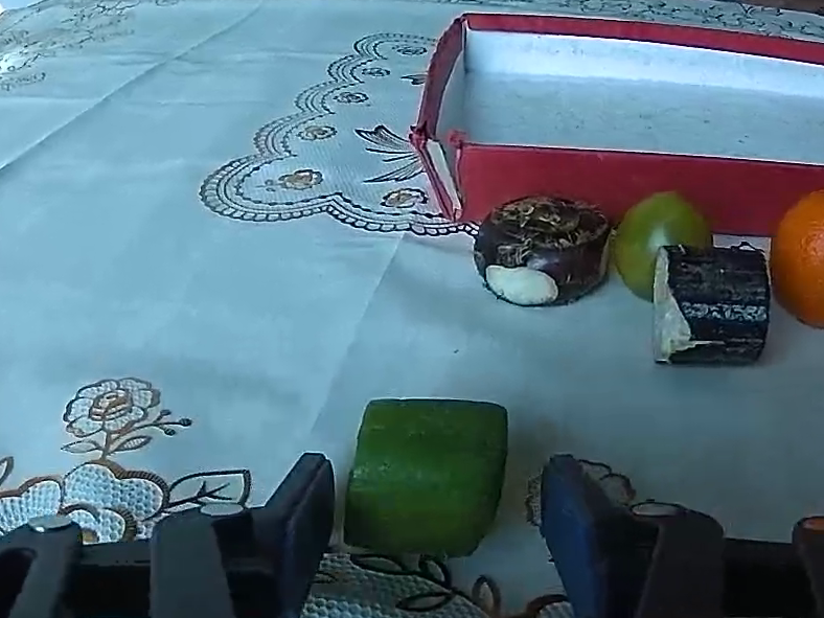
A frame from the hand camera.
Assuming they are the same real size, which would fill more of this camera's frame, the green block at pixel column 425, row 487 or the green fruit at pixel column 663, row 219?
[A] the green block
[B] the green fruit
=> [A] the green block
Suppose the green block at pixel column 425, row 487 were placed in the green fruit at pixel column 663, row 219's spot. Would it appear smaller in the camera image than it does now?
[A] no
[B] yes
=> [B] yes
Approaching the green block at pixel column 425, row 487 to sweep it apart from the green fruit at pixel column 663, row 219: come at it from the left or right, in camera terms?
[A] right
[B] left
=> [A] right
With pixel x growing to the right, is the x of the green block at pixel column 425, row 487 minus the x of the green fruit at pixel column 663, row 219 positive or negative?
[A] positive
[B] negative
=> [B] negative
